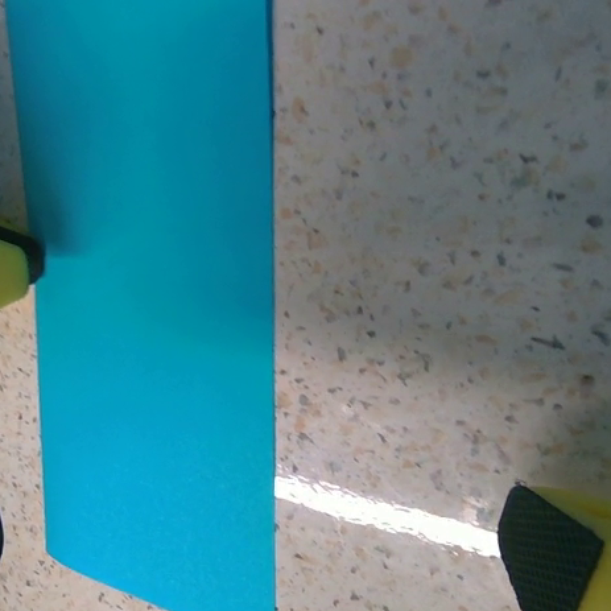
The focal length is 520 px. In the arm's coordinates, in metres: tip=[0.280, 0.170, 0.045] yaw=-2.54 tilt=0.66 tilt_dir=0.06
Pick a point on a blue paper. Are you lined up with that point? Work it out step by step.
Blue paper: at (144, 115)
Spot straight below the gripper: (337, 447)
Error right in the image ≈ -0.058 m
Error up in the image ≈ 0.085 m
Image right, in the arm's axes = (cos(yaw), sin(yaw)) = (cos(-2.54), sin(-2.54)) = (-0.824, -0.566)
Image up, in the arm's axes = (-sin(yaw), cos(yaw)) = (0.566, -0.824)
Move = error right × image right + error up × image up = -0.058 × (-0.824, -0.566) + 0.085 × (0.566, -0.824) = (0.096, -0.037) m
New position = tip + move = (0.280, 0.170) + (0.096, -0.037) = (0.376, 0.133) m
Length of the move = √(0.096² + (-0.037)²) = 0.103 m
Lined up (within 0.02 m)? 0.103 ≥ 0.02, so no
